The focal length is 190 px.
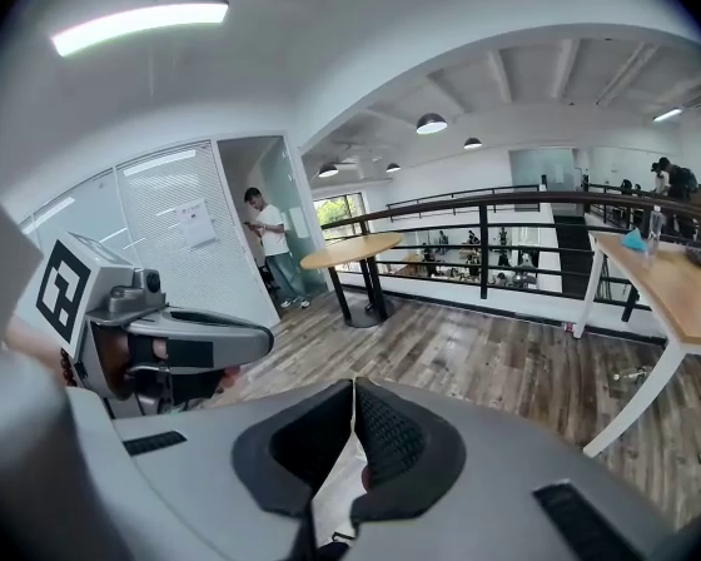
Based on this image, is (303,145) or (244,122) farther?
(303,145)

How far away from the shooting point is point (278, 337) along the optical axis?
79.72 inches

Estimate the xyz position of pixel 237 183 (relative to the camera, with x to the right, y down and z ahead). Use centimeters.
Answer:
(-184.9, -158.9, 265.4)

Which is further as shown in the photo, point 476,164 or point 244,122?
point 476,164

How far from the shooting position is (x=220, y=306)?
187.1cm

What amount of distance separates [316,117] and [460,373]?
2.96 meters

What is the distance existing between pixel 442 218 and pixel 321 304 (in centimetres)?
589.0

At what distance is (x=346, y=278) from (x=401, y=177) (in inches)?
247.08

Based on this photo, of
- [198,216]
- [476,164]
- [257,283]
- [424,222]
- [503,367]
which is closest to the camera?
[503,367]

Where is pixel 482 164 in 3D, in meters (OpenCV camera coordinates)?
(4.357, -3.893, 4.964)

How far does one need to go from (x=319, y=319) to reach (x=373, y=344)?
846mm

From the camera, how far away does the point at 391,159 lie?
647.8 centimetres

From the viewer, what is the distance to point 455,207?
141.3 cm

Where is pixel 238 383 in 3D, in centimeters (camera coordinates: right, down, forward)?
(-100.9, 91.8, 142.8)

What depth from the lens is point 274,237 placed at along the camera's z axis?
2.30 m

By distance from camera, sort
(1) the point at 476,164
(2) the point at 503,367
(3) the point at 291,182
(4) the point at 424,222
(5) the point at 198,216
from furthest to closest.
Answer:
1. (4) the point at 424,222
2. (1) the point at 476,164
3. (3) the point at 291,182
4. (5) the point at 198,216
5. (2) the point at 503,367

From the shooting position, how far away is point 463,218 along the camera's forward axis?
18.710ft

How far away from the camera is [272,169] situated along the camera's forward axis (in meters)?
2.54

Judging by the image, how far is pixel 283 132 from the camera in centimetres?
212.0

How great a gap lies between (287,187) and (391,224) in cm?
531.7

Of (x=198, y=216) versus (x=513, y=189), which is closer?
(x=198, y=216)

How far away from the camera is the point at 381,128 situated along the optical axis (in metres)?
4.75

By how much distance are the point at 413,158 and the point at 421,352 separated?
7.24 meters
